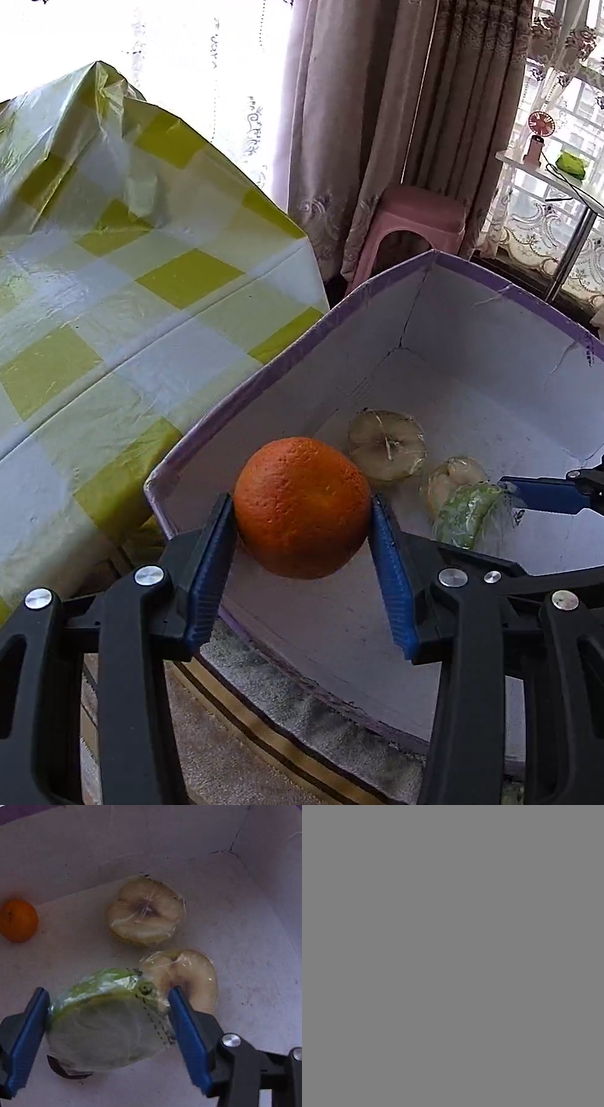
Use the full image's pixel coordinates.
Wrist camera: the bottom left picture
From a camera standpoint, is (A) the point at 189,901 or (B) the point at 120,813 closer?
(B) the point at 120,813

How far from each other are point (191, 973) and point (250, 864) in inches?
6.07

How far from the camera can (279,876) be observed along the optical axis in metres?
0.220

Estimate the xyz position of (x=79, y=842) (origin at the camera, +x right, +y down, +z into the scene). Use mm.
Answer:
(-53, -87, 173)

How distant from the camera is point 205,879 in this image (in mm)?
247

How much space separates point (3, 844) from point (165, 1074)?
0.684 feet

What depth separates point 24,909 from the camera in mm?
186

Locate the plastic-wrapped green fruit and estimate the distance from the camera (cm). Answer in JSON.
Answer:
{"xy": [111, 1025], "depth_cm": 10.4}

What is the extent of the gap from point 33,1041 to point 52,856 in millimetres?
144

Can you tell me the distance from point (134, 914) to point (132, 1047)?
10.9 cm

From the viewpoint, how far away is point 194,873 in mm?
248

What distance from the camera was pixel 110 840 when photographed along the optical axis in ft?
0.607

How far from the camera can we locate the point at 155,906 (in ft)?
0.649

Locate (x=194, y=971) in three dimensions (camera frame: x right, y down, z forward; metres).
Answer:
(0.031, 0.011, 0.178)

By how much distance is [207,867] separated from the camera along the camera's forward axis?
0.826 ft

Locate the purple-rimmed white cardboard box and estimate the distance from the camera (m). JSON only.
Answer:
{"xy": [293, 890], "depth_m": 0.211}

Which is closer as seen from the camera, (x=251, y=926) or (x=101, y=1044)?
(x=101, y=1044)

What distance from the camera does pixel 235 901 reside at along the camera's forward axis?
0.241 metres

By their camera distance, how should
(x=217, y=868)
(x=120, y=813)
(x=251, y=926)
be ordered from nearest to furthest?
1. (x=120, y=813)
2. (x=251, y=926)
3. (x=217, y=868)
